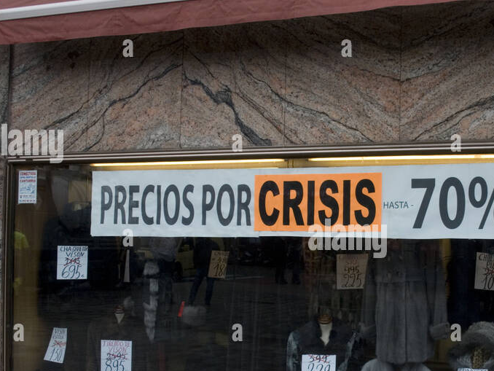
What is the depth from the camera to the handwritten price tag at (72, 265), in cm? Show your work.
Opposite edges: (72, 245), (72, 280)
Actual size across the line of sight: about 31.4 cm
Size in the image = 280 - 245 = 35 px
Focal length: about 690 px
Distance = focal length * actual size / size in the image = 690 * 31.4 / 35 = 619.0 cm
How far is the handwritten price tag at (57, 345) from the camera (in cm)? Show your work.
Opposite edges: (60, 327), (53, 363)
Actual size across the line of sight: about 32.9 cm
Size in the image = sqrt((60 - 53)^2 + (363 - 327)^2) = 37 px
Distance = focal length * actual size / size in the image = 690 * 32.9 / 37 = 613.5 cm
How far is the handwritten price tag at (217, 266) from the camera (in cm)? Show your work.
Opposite edges: (220, 250), (216, 279)
Actual size across the line of sight: about 24.7 cm
Size in the image = sqrt((220 - 216)^2 + (279 - 250)^2) = 29 px
Distance = focal length * actual size / size in the image = 690 * 24.7 / 29 = 587.7 cm
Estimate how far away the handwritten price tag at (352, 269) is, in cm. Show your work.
Opposite edges: (352, 254), (352, 290)
Actual size across the line of sight: about 28.3 cm
Size in the image = 290 - 254 = 36 px
Distance = focal length * actual size / size in the image = 690 * 28.3 / 36 = 542.4 cm
